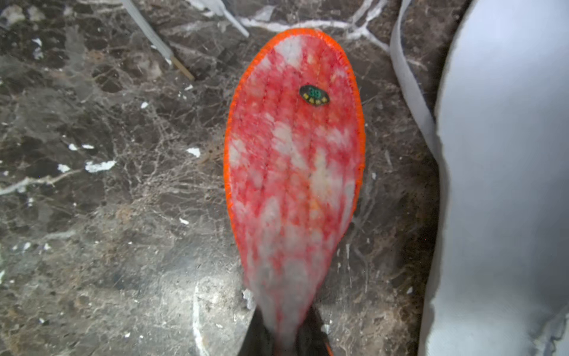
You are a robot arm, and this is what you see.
The estimated depth of point (x=49, y=282) from the camera is 0.12 metres.
From the lens, point (x=99, y=24) is about 0.12 metres away.
Seen from the camera, point (x=200, y=131) lies at a depth of 0.12 metres.
The estimated depth of point (x=442, y=177) from the camera is 0.11 metres.
